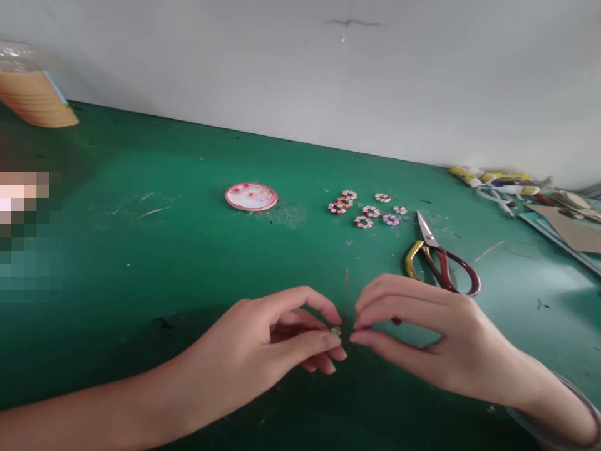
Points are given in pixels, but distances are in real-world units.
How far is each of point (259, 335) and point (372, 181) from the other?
16.04 inches

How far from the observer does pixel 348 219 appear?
12.27 inches

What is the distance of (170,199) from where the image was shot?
272mm

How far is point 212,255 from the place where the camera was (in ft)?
0.726

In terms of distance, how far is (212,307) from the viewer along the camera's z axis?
0.608ft

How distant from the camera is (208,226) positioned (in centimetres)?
25.0

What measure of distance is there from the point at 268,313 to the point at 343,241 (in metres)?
0.174

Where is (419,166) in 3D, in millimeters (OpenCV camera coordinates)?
(333, -217, 530)

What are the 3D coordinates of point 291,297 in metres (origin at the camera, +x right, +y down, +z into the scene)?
(-0.006, 0.070, 0.141)

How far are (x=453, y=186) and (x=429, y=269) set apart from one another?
36.5 cm

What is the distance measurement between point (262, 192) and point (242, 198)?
0.035 metres

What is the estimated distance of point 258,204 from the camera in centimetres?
28.8

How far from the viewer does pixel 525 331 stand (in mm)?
235

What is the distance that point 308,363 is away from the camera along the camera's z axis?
14.8cm

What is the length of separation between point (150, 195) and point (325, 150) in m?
0.381

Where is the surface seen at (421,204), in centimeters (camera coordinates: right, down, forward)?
(24.7, -5.7, 38.9)

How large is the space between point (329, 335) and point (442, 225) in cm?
34.1

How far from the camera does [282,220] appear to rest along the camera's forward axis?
0.930ft
